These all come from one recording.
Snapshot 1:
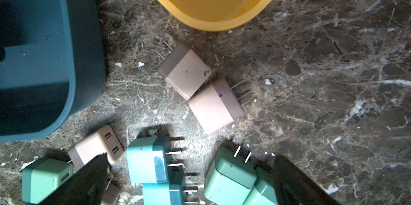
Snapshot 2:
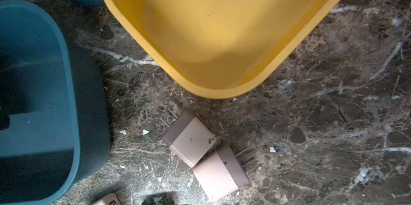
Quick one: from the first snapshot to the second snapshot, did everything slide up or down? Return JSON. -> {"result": "down"}
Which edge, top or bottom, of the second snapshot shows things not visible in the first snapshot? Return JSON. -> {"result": "top"}
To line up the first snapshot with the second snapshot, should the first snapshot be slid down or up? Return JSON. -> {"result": "down"}
